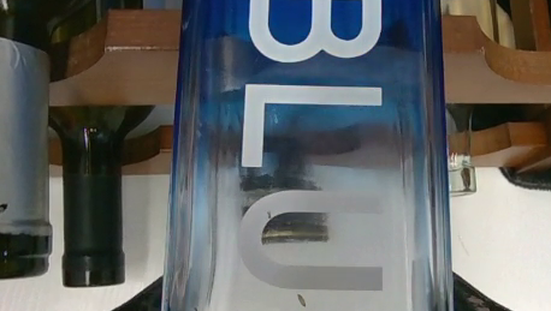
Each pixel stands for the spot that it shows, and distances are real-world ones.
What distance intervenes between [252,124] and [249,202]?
0.02 metres

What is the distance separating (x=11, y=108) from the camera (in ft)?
0.51

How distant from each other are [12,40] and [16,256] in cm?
6.2

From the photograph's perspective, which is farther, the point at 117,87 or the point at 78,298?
the point at 78,298

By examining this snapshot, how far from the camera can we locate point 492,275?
12.03 inches

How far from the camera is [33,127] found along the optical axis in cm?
16.0

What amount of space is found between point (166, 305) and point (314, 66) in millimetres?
58

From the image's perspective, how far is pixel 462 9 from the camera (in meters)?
0.33

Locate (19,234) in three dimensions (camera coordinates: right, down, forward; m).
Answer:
(-0.071, 0.023, 0.150)

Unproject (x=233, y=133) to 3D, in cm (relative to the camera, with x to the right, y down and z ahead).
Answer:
(-0.8, -0.4, 11.1)

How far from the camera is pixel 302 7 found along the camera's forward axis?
0.389 ft

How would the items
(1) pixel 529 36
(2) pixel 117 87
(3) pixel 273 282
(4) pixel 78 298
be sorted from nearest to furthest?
1. (3) pixel 273 282
2. (2) pixel 117 87
3. (4) pixel 78 298
4. (1) pixel 529 36

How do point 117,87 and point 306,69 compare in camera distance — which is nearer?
point 306,69

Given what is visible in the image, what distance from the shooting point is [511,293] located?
0.996 feet

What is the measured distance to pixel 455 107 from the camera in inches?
11.74

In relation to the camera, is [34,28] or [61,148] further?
[61,148]

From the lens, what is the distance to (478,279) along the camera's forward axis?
0.999ft

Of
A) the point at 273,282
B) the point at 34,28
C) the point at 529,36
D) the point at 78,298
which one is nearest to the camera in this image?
the point at 273,282

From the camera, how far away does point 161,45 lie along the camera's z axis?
166 mm

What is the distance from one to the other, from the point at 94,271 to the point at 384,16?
0.20m

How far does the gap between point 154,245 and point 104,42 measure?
157 mm

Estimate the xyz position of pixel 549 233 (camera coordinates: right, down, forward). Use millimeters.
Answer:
(175, 49, 315)

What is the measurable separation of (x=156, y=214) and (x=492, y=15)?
0.786 ft
